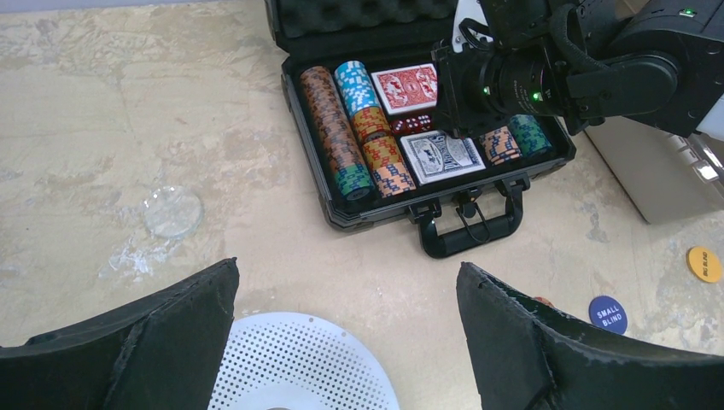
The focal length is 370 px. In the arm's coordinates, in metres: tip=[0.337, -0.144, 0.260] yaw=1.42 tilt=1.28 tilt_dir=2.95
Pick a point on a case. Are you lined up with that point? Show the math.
Case: pixel (383, 33)
Going straight down, the gripper lands at: (323, 324)
Gap right in the picture ≈ 0.057 m
Gap up in the picture ≈ 0.354 m
Picture right, in the arm's axes = (cos(yaw), sin(yaw)) = (cos(1.42), sin(1.42)) = (0.150, 0.989)
Picture up, in the arm's axes = (-sin(yaw), cos(yaw)) = (-0.989, 0.150)
Move = gap right × picture right + gap up × picture up = 0.057 × (0.150, 0.989) + 0.354 × (-0.989, 0.150) = (-0.342, 0.109) m
New position = tip + move = (0.337, -0.144) + (-0.342, 0.109) = (-0.005, -0.035) m
Length of the move = √((-0.342)² + 0.109²) = 0.359 m
Lined up (within 0.02 m)? 0.359 ≥ 0.02, so no
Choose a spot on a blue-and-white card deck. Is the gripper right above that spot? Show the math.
Blue-and-white card deck: pixel (443, 157)
Going straight down, the gripper lands at: (323, 324)
Gap right in the picture ≈ 0.134 m
Gap up in the picture ≈ 0.200 m
Picture right, in the arm's axes = (cos(yaw), sin(yaw)) = (cos(1.42), sin(1.42)) = (0.150, 0.989)
Picture up, in the arm's axes = (-sin(yaw), cos(yaw)) = (-0.989, 0.150)
Move = gap right × picture right + gap up × picture up = 0.134 × (0.150, 0.989) + 0.200 × (-0.989, 0.150) = (-0.178, 0.163) m
New position = tip + move = (0.337, -0.144) + (-0.178, 0.163) = (0.159, 0.019) m
Length of the move = √((-0.178)² + 0.163²) = 0.241 m
Lined up (within 0.02 m)? 0.241 ≥ 0.02, so no
